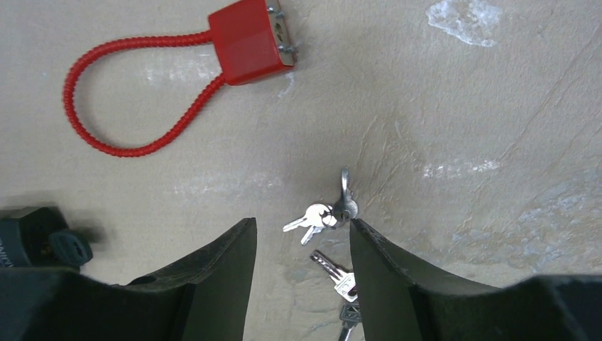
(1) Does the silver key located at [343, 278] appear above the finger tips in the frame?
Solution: No.
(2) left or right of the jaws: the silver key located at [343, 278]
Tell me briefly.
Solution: Right.
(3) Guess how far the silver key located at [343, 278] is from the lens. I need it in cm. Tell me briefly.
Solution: It's 19.1 cm away.
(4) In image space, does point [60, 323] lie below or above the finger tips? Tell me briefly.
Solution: Point [60, 323] appears below the finger tips in the frame.
